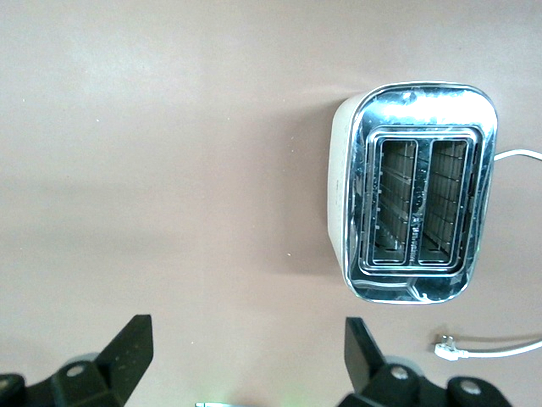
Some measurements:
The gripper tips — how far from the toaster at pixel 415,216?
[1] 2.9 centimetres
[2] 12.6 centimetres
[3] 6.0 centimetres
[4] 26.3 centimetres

4

